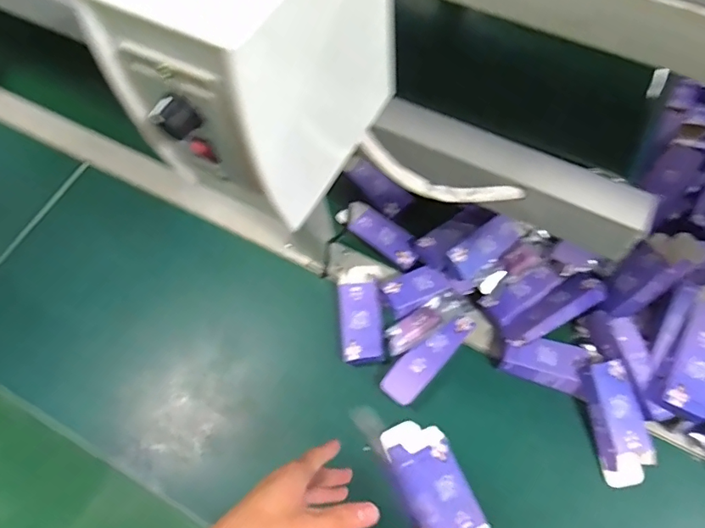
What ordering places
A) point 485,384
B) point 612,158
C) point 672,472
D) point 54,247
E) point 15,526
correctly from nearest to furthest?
1. point 612,158
2. point 672,472
3. point 485,384
4. point 54,247
5. point 15,526

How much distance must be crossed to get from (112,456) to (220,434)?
14.4cm

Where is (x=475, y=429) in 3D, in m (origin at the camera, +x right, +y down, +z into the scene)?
(0.194, 0.259, 0.773)

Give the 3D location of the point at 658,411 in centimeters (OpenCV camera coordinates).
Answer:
(37.2, 17.9, 58.2)

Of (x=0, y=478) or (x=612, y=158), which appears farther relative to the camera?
(x=0, y=478)

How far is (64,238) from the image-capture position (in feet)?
2.969

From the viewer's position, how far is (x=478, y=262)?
681 mm

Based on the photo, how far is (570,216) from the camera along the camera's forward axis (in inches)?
26.70

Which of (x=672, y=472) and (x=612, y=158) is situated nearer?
(x=612, y=158)

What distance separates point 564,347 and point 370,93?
453 millimetres

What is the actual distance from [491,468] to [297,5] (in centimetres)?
71.3

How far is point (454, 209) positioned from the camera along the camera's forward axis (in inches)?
30.47

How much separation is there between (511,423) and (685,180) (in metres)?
0.428

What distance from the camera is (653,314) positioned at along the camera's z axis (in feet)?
2.108

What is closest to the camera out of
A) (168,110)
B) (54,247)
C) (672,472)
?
(168,110)

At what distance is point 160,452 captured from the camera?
2.237 feet

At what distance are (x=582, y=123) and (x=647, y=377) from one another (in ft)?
1.054

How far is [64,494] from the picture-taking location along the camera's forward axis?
141.3 centimetres

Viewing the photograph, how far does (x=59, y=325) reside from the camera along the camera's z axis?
923 millimetres

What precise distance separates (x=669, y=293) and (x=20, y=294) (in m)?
1.016

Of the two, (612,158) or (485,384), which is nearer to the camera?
(612,158)

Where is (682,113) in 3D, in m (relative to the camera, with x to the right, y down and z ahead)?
(0.523, -0.239, 0.760)

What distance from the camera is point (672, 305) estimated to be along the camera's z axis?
0.613m
